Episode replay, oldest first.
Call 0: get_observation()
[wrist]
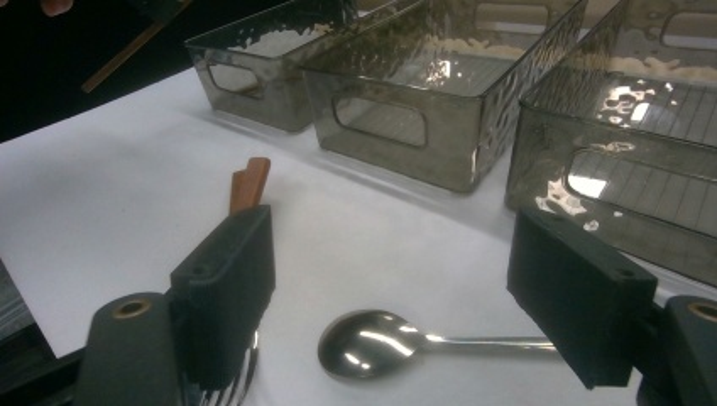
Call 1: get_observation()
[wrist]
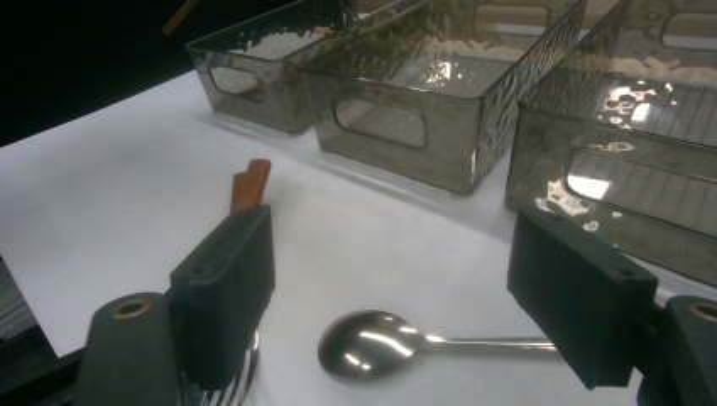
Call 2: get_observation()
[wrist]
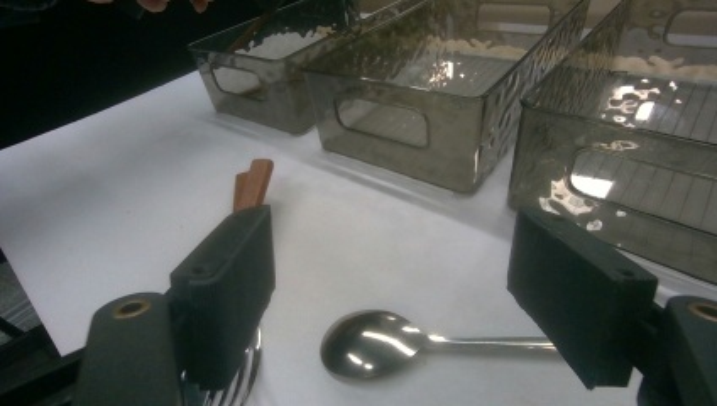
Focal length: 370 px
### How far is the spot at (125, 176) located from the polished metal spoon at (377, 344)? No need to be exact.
0.30 m

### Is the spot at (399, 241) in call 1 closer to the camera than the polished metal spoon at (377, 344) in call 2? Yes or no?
no

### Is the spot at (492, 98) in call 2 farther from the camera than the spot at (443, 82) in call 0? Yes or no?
no

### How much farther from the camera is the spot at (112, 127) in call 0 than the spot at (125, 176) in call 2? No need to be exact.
0.08 m

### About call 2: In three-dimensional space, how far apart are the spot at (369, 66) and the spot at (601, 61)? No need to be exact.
0.21 m

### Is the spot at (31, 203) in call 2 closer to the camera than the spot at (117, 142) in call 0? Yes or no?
yes

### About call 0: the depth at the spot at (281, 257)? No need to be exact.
0.24 m

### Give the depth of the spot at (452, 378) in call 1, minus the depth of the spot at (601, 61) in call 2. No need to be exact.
-0.15 m

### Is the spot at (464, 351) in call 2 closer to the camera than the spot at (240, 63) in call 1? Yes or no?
yes

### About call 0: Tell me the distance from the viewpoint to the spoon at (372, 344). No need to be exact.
0.19 m

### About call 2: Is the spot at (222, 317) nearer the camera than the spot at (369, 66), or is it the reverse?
the spot at (222, 317)

